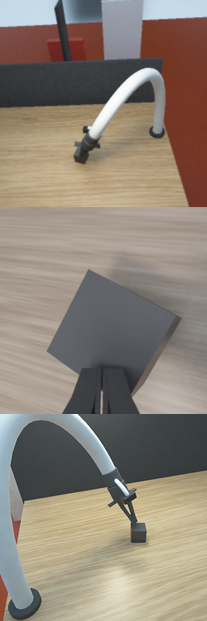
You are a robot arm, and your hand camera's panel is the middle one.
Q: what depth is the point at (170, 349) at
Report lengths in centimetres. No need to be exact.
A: Its depth is about 19cm.
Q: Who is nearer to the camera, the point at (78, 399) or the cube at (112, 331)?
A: The closer one is the point at (78, 399).
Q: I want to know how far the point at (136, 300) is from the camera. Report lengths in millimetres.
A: Roughly 141mm from the viewpoint.
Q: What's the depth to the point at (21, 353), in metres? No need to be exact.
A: It's 0.24m away.
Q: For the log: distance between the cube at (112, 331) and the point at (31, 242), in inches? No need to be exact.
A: I get 6in.
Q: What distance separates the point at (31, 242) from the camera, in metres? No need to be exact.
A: 0.24m.
